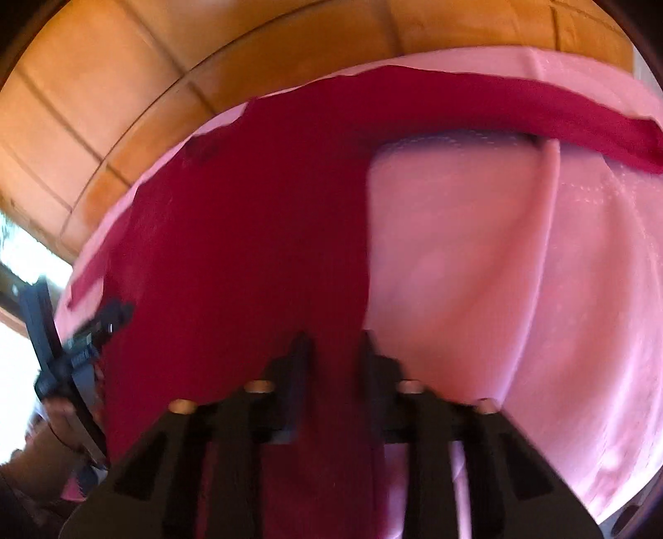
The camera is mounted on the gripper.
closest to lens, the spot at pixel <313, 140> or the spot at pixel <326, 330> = spot at pixel <326, 330>
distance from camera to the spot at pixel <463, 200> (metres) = 0.112
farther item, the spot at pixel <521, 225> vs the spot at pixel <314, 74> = spot at pixel <314, 74>
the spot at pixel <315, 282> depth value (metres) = 0.119
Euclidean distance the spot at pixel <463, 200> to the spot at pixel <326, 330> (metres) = 0.092
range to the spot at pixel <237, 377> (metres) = 0.112
